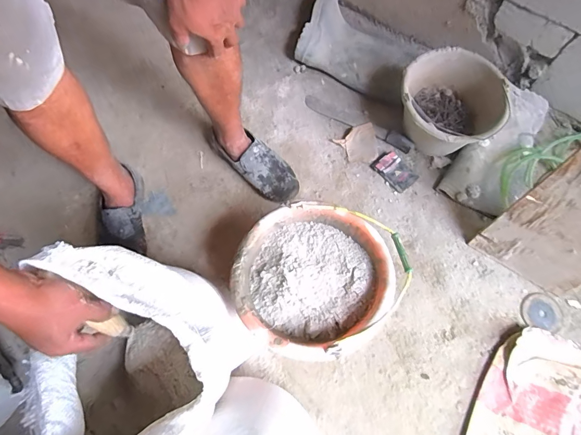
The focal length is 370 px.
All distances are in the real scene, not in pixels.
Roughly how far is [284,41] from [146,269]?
0.885 meters

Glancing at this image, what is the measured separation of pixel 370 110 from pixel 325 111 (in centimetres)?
12.2

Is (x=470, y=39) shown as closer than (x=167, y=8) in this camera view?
No

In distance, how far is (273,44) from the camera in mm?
1106

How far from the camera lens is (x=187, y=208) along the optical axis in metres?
0.909

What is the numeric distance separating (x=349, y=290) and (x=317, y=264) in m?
0.077

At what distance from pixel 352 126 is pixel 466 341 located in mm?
587

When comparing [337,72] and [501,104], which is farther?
[337,72]

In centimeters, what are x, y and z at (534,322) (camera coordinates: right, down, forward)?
(53.3, 23.0, 81.1)

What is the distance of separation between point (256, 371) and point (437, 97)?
80.2 centimetres

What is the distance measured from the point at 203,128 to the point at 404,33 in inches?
25.64

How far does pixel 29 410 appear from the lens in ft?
1.352

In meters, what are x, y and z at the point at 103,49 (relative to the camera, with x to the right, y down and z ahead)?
(-0.536, -0.482, 1.066)

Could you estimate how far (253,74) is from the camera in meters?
1.049

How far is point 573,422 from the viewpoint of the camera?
0.737 m

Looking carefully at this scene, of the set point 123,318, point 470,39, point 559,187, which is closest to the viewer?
point 123,318

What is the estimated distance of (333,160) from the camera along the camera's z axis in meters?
0.976

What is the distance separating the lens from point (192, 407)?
0.373 metres

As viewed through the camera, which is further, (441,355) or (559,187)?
(441,355)

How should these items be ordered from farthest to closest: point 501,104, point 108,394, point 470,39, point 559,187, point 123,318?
point 470,39
point 501,104
point 559,187
point 108,394
point 123,318

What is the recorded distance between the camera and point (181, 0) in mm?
475

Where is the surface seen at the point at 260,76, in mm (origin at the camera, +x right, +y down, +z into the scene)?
(-85, -398, 1053)

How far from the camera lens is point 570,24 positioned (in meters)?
0.826
